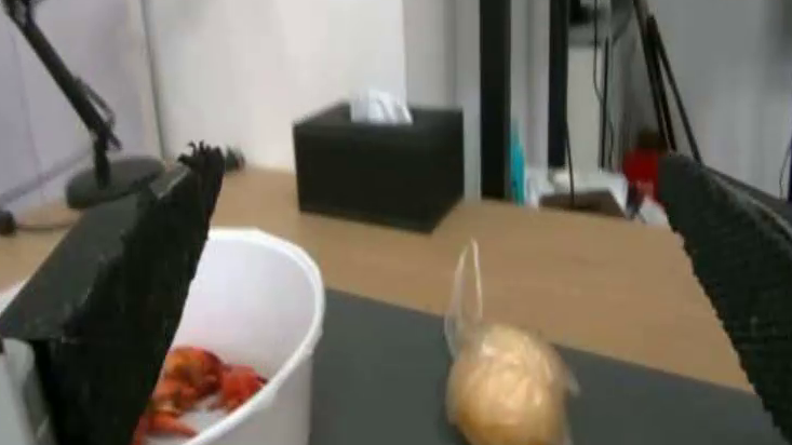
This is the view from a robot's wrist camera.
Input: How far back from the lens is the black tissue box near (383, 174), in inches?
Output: 25.9 in.
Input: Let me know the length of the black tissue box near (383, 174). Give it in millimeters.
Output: 225 mm.
